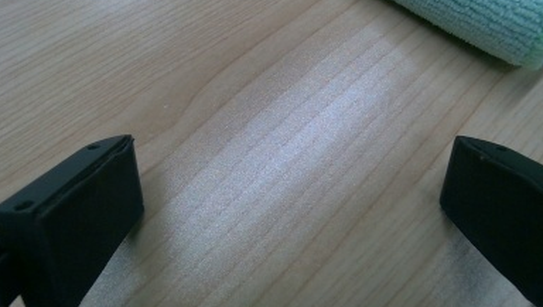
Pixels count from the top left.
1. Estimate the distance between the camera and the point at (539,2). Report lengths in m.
Roughly 0.095 m.
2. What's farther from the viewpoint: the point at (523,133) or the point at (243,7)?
The point at (243,7).
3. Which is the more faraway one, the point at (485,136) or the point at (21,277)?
The point at (485,136).
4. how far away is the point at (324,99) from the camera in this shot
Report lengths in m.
Roughly 0.111 m.
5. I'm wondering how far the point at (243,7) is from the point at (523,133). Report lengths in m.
Roughly 0.116 m.
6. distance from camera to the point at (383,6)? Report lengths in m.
Roughly 0.129 m.
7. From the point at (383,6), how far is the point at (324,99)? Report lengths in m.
Roughly 0.055 m.
